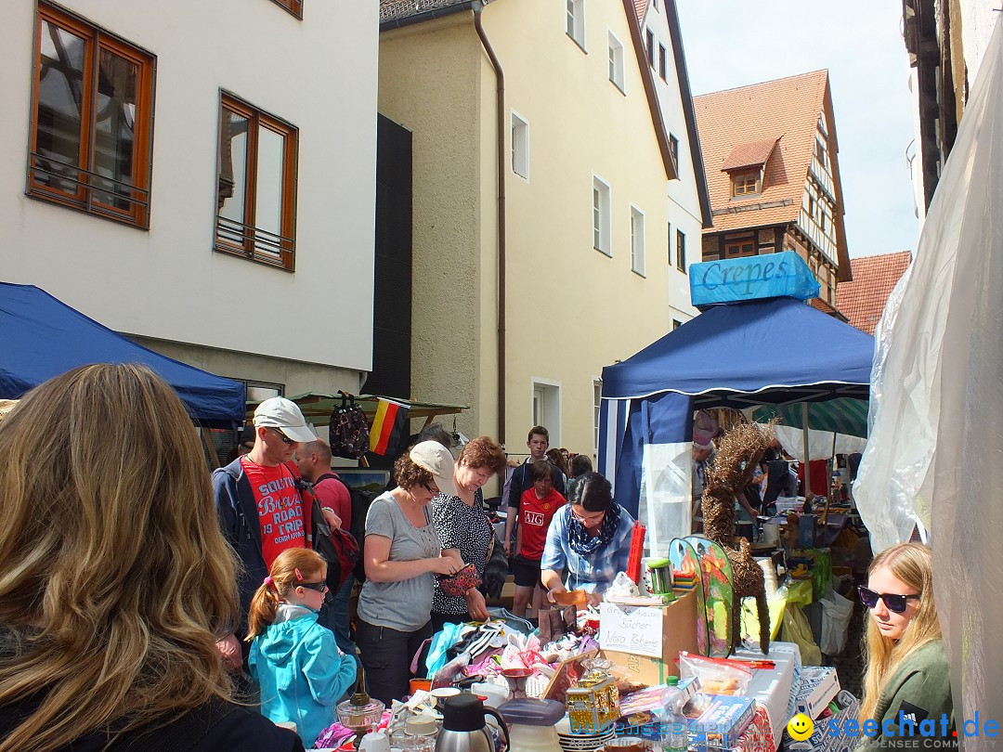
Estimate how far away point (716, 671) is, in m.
3.340
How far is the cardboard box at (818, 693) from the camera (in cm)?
364.4
